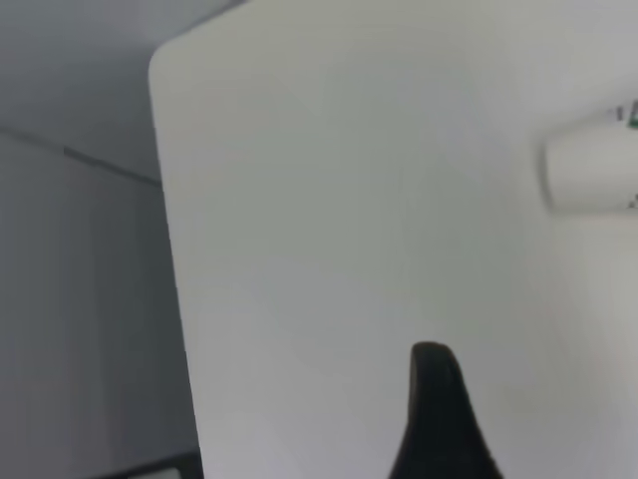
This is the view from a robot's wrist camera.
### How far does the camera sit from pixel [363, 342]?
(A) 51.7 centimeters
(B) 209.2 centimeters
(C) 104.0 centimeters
A

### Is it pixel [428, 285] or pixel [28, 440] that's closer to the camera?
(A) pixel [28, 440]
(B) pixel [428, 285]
B

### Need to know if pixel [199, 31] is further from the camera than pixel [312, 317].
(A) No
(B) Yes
B

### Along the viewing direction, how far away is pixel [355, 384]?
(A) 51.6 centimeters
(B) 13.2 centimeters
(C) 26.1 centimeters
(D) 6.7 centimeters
A

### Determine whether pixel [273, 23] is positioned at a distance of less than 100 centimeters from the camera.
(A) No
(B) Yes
B

